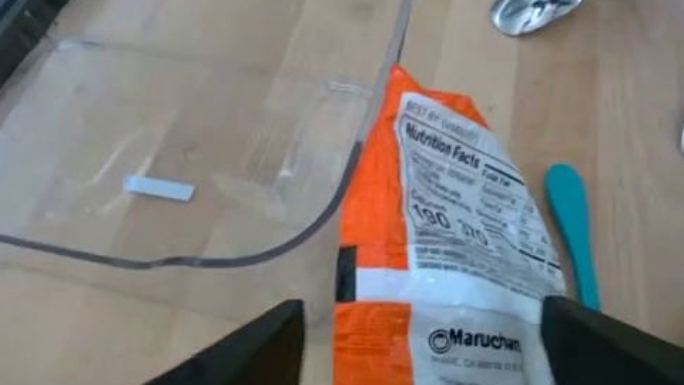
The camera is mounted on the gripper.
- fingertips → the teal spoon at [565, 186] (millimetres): 152
